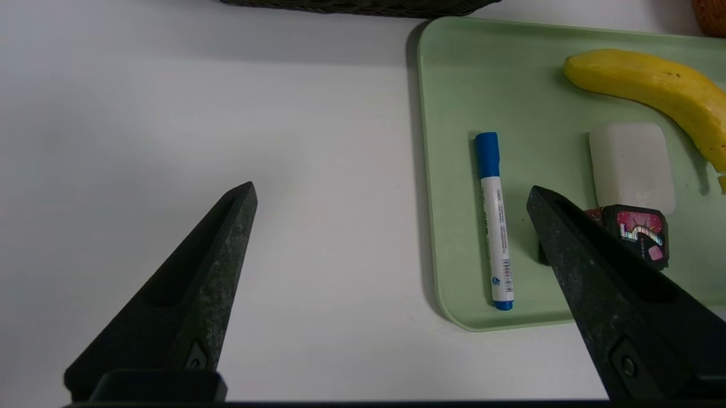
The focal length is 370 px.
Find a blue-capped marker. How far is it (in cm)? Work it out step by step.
Pixel: (494, 221)
Edge pixels: (485, 133), (504, 310)
Apparent span = √((504 − 485)² + (310 − 133)²) = 178 px
True span ≈ 14.4 cm
Distance = focal length × true span / apparent span = 370 × 14.4 / 178 = 29.9 cm
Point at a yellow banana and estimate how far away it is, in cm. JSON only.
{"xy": [651, 90], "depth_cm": 32.8}
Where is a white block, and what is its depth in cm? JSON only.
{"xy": [629, 164], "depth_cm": 31.0}
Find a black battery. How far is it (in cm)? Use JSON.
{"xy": [638, 232], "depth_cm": 23.8}
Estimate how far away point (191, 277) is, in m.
0.080
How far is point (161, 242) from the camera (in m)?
0.262
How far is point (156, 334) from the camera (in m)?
0.066
